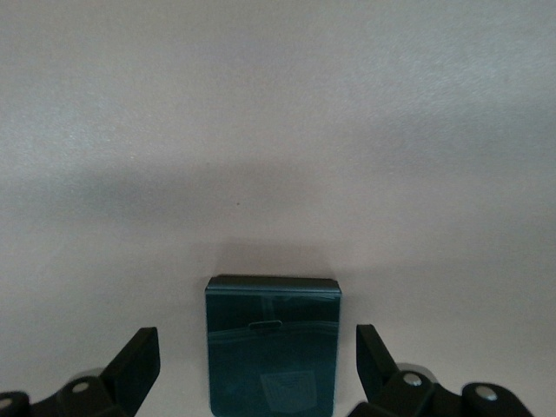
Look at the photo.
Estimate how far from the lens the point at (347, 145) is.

170 mm

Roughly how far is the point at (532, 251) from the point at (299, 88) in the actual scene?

151 mm

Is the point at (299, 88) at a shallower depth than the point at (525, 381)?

yes

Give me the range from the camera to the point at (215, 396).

181 mm

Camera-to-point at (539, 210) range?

174 mm

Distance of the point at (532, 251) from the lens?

178 mm

